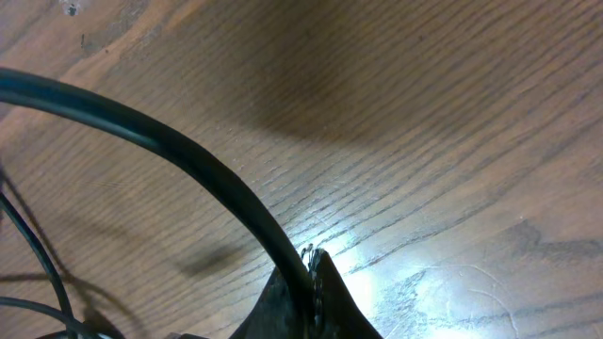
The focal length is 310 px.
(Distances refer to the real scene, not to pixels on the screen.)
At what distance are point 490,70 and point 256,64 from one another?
0.371ft

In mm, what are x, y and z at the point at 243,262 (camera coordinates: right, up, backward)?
(-32, -54, -176)

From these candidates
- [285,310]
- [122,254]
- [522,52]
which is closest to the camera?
[285,310]

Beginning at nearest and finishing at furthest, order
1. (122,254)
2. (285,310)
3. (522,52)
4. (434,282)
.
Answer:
1. (285,310)
2. (522,52)
3. (434,282)
4. (122,254)

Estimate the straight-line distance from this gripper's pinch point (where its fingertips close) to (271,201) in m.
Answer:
0.076

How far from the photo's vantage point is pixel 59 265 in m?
0.192

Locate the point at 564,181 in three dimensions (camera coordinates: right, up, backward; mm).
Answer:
(130, -6, -148)

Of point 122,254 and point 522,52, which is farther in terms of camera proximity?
point 122,254

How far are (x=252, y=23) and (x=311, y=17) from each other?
30 mm

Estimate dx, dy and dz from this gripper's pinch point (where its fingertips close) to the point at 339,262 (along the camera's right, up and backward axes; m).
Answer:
(0.023, -0.017, -0.074)

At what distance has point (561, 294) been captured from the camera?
157 mm

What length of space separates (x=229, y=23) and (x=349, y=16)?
0.060 meters

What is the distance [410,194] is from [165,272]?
14.9 cm

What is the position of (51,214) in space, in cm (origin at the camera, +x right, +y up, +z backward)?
(-15.2, -2.8, -18.6)

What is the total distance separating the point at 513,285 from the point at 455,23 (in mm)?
137

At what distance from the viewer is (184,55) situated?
0.160m

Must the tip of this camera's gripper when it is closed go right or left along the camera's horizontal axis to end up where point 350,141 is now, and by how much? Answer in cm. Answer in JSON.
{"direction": "right", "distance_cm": 2.6}

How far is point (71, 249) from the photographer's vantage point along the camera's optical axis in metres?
0.189

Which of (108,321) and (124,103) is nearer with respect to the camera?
(124,103)

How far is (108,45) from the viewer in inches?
6.45

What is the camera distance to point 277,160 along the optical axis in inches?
6.43

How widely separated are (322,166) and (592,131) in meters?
0.128

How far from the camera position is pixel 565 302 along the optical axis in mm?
157

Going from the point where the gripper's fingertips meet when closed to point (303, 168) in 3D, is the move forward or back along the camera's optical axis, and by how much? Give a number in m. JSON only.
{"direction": "forward", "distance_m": 0.067}

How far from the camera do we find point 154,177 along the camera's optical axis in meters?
0.174

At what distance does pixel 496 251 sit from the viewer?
15.7 centimetres

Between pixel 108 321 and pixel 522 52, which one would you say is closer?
pixel 522 52
